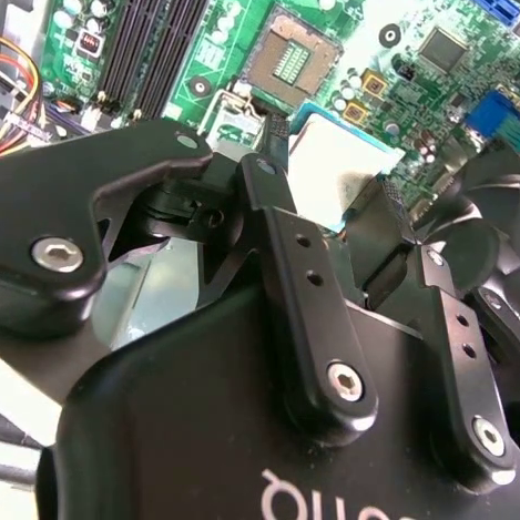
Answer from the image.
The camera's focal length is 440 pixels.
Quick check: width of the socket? About 4.0 cm
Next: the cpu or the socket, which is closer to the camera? The cpu
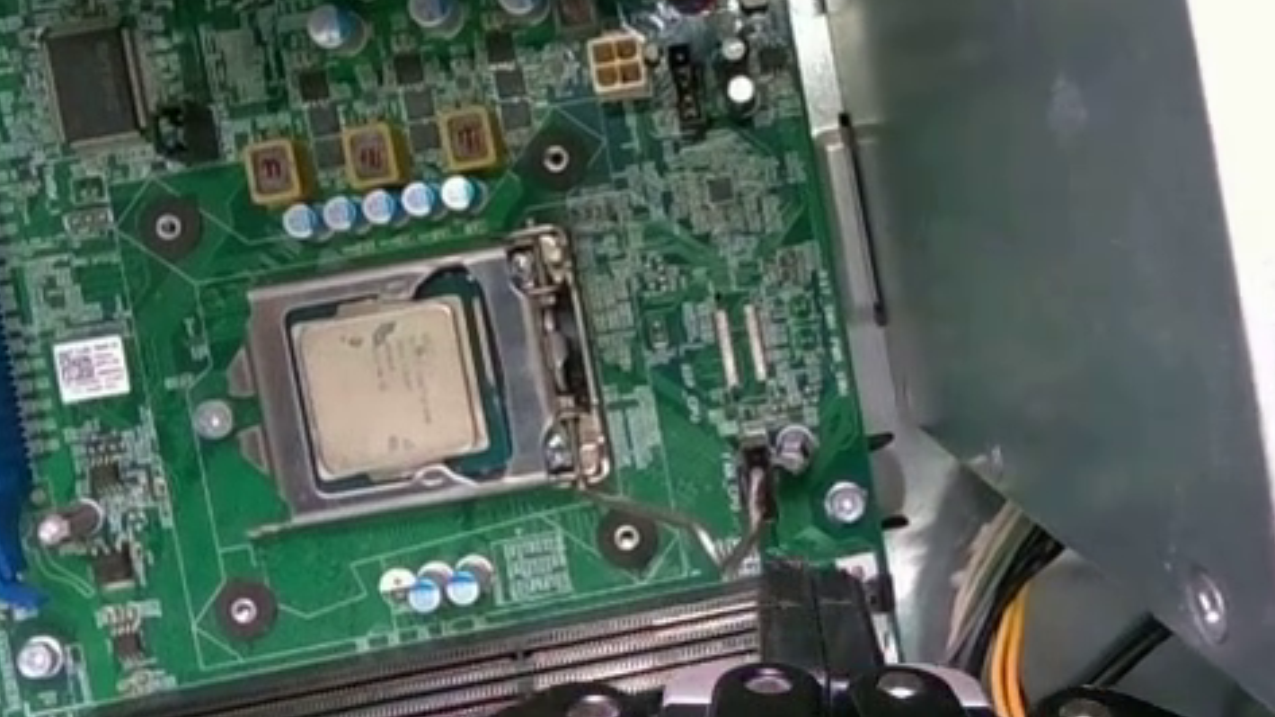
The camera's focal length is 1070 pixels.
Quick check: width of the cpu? About 3.3 cm
